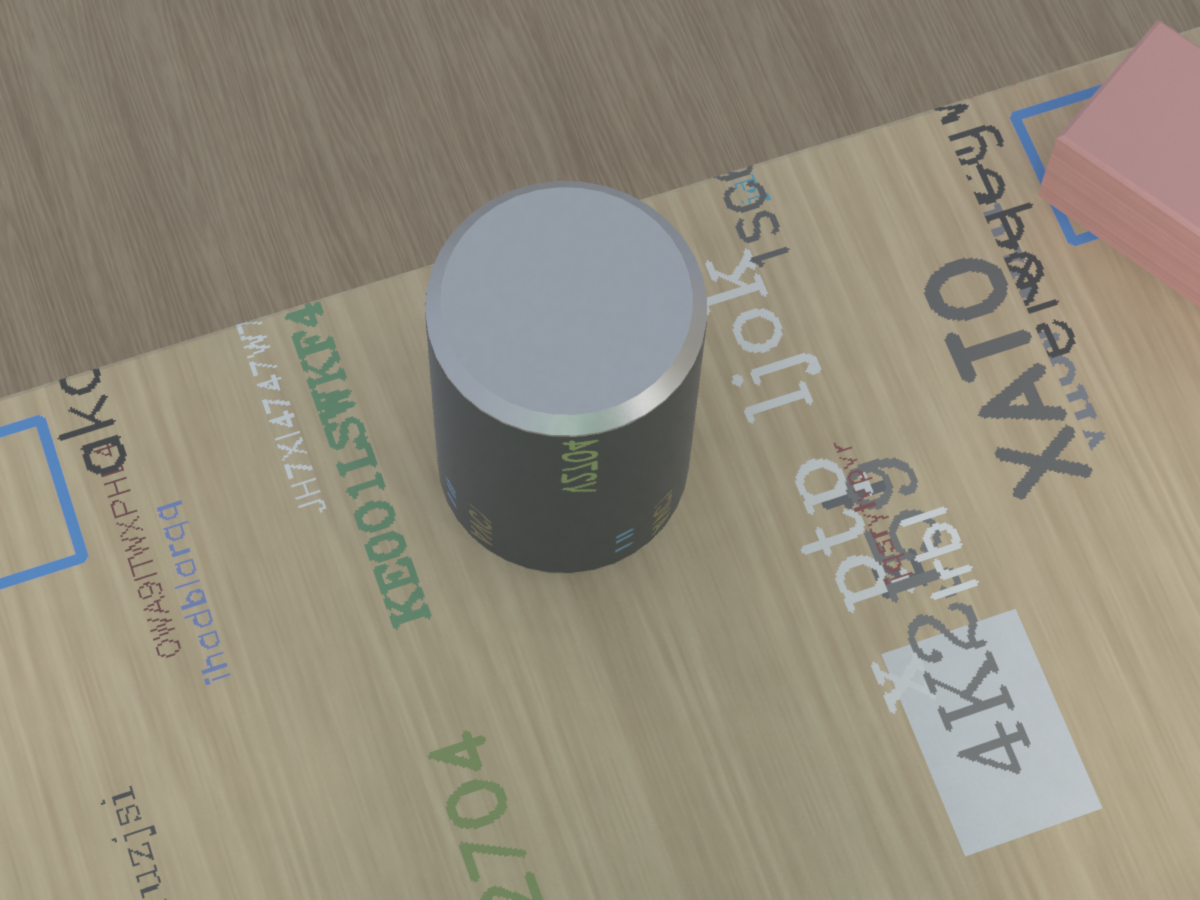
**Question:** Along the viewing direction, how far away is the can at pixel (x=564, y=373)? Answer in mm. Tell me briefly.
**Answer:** 763 mm or so.

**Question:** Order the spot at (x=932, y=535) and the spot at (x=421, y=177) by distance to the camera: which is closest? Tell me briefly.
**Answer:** Looks like the spot at (x=932, y=535).

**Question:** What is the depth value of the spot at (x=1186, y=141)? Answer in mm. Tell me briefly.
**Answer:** About 874 mm.

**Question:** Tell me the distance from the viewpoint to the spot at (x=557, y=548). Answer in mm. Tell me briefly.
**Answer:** Close to 836 mm.

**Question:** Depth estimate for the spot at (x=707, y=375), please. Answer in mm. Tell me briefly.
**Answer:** I'd say 884 mm.

